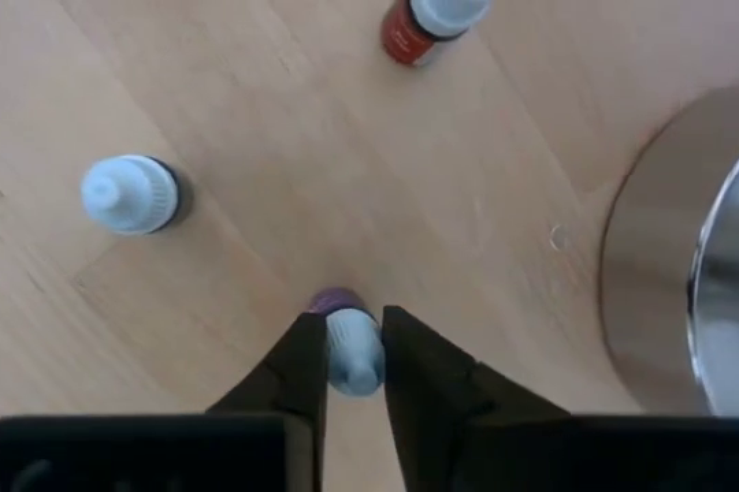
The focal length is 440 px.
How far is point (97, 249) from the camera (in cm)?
13.2
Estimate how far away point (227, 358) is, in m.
0.14
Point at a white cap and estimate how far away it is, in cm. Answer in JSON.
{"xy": [130, 185], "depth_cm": 9.3}
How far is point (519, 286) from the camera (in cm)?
15.1
